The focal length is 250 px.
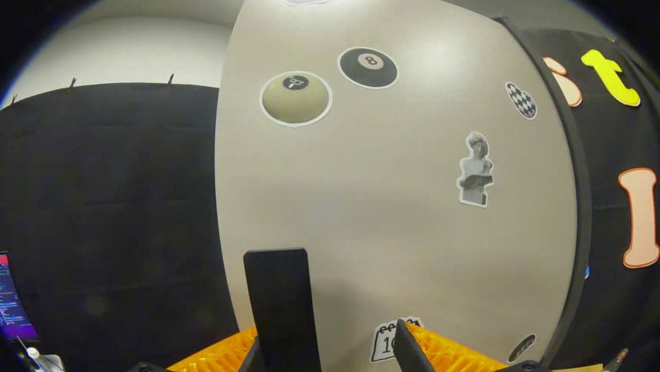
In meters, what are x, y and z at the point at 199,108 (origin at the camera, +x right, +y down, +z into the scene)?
(-0.576, -0.421, 0.961)

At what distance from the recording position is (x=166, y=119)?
0.845m

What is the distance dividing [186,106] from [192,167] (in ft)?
1.092

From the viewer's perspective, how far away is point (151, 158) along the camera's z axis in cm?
77.9

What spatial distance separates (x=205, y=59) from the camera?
1390 mm

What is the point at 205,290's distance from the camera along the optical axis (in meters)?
0.778

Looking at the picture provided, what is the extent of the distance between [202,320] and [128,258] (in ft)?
1.264

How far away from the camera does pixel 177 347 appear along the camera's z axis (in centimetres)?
60.0

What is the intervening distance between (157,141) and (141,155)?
87mm

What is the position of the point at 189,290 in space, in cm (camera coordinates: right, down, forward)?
(-52.7, 41.2, 73.3)

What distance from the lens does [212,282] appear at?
809 millimetres

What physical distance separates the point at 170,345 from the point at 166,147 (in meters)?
0.864

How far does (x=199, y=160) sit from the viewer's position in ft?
3.029

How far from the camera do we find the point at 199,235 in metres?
0.841

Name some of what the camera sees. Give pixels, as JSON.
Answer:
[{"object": "long black handle", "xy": [285, 328]}, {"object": "shoe cabinet door", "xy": [393, 195]}, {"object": "lit screen", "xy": [1, 294]}]
